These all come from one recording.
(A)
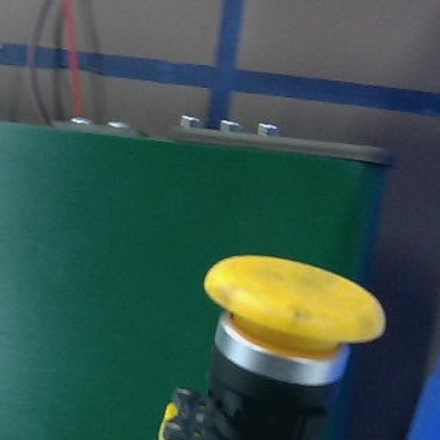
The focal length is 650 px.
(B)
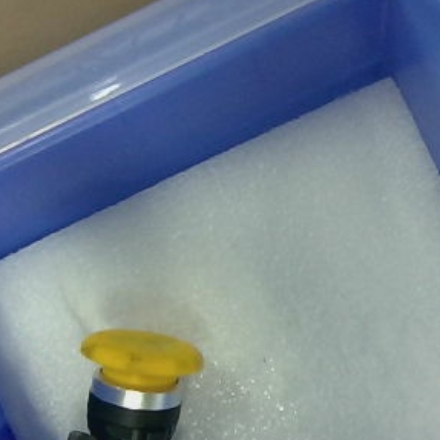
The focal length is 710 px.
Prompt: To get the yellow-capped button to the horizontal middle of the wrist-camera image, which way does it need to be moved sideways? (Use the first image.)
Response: Left

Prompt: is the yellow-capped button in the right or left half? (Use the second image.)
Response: Left

